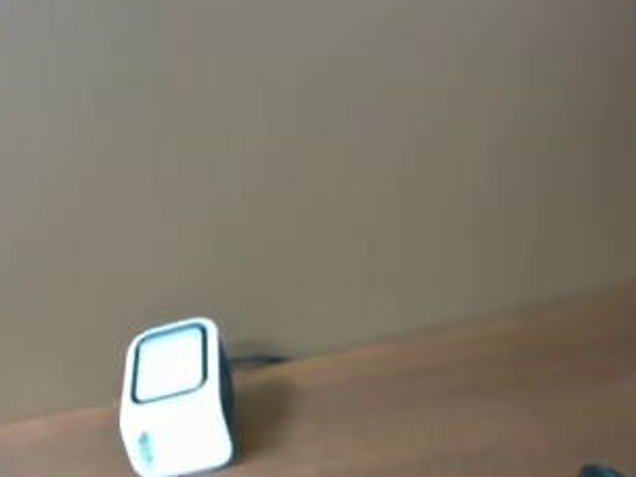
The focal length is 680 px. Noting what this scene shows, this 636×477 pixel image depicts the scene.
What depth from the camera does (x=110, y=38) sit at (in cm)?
58.5

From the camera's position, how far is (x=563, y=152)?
2.070ft

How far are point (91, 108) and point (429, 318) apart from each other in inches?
15.01

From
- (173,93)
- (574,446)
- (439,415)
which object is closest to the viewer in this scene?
(574,446)

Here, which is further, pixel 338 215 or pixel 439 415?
pixel 338 215

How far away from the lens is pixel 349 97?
610mm

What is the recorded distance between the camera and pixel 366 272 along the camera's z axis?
2.196 ft

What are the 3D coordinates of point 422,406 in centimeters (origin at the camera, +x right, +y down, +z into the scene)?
(8.5, 13.9, 57.4)

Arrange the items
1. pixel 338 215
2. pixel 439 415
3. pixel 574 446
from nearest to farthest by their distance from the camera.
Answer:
pixel 574 446
pixel 439 415
pixel 338 215

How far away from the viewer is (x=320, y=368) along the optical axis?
66.8 centimetres

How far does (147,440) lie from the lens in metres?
0.55

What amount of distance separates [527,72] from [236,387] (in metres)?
0.40

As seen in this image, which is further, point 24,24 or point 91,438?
point 91,438

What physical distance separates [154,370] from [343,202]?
231 millimetres

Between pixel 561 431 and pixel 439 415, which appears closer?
pixel 561 431

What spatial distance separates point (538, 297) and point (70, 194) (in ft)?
1.51

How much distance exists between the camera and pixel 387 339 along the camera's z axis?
2.259ft

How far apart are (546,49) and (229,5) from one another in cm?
27.0

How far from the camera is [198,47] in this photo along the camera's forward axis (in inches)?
23.23

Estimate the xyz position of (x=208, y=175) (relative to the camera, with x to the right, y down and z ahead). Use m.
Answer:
(-0.104, -0.059, 0.633)

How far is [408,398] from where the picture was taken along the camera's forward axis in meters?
0.59

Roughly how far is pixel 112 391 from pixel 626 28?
59.7 centimetres

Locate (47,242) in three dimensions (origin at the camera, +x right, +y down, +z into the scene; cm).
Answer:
(-27.1, 0.4, 65.5)
